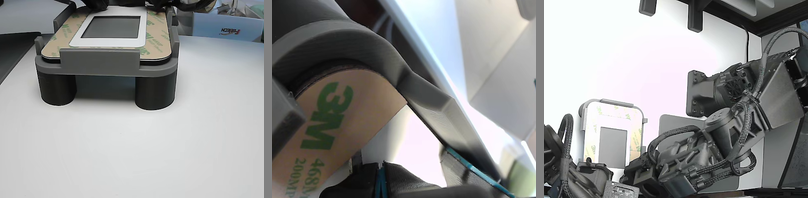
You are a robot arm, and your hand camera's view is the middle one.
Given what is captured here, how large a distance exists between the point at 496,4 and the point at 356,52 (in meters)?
0.219

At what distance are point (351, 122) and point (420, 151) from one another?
0.045 m

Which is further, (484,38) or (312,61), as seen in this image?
(484,38)

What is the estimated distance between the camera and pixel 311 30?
9.5cm

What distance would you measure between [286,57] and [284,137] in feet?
0.083

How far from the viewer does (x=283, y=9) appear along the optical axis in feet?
0.373

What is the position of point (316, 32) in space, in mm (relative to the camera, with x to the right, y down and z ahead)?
(-25, -19, 94)

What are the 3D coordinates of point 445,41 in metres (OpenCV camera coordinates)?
(0.033, -0.046, 0.268)

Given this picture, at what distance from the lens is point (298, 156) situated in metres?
0.100

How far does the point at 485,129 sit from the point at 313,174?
30.4 cm

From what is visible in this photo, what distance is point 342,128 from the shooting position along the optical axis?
0.351ft

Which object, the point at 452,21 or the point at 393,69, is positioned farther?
the point at 452,21

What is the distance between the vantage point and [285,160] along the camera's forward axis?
9.7 cm

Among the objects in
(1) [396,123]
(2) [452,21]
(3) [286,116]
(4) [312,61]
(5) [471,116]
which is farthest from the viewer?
(5) [471,116]

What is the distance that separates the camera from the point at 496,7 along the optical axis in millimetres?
289

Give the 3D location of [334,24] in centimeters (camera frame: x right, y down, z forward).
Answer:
(-2.1, -2.3, 9.9)

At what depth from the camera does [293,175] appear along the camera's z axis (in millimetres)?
102

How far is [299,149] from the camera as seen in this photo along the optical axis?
99mm

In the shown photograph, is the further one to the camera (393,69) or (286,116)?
(393,69)

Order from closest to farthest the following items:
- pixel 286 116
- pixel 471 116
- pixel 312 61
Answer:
pixel 286 116
pixel 312 61
pixel 471 116

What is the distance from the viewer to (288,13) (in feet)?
0.364

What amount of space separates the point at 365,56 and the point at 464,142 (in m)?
0.054

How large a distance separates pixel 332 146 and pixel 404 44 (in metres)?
0.155
